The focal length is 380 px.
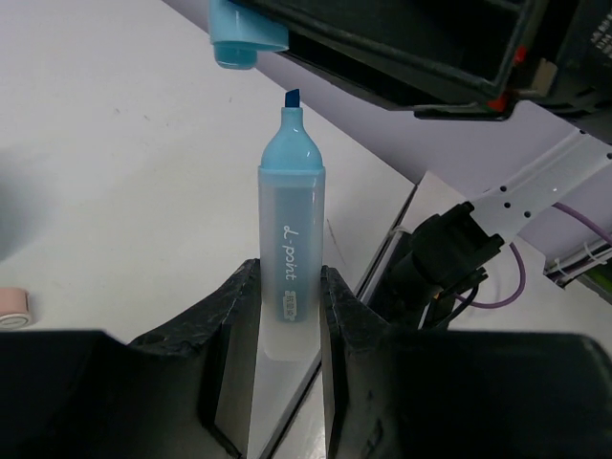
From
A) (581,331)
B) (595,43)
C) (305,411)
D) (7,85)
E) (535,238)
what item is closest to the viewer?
(595,43)

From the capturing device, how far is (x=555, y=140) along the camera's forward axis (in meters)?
0.585

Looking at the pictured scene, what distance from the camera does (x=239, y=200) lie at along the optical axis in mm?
495

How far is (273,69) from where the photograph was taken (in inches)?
28.81

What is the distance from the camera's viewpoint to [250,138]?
578 millimetres

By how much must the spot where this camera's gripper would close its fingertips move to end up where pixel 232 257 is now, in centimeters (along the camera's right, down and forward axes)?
(-7.9, 1.2, 29.0)

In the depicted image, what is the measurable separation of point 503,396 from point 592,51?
154 mm

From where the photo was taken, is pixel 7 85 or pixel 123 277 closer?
pixel 123 277

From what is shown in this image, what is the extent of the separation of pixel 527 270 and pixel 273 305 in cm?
65.2

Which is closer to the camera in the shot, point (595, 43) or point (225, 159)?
point (595, 43)

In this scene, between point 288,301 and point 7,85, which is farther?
point 7,85

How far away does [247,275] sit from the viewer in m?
0.129

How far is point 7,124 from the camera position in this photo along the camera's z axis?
0.427 metres

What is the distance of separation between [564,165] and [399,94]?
33.3 centimetres

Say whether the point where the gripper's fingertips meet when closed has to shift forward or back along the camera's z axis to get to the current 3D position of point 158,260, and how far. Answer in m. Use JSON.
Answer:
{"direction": "forward", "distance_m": 0.252}

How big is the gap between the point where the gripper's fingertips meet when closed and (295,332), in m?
0.022

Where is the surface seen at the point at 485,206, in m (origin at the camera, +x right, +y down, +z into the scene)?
(0.191, -0.029, 0.398)

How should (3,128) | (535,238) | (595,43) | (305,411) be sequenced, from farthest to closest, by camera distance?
(535,238), (3,128), (305,411), (595,43)

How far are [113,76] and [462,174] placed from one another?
0.596 m

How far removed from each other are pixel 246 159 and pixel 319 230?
0.432m

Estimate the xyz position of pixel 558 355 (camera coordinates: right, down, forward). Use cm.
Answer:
(2.2, 1.1, 3.3)

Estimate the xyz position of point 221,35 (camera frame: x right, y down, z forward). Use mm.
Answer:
(-23, -54, 102)

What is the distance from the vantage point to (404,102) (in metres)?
0.146

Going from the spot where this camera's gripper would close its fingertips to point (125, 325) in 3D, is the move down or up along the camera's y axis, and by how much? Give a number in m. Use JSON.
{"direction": "down", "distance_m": 0.070}

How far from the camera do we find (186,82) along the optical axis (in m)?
0.599

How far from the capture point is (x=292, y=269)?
0.452ft

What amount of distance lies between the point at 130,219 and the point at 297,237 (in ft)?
1.126
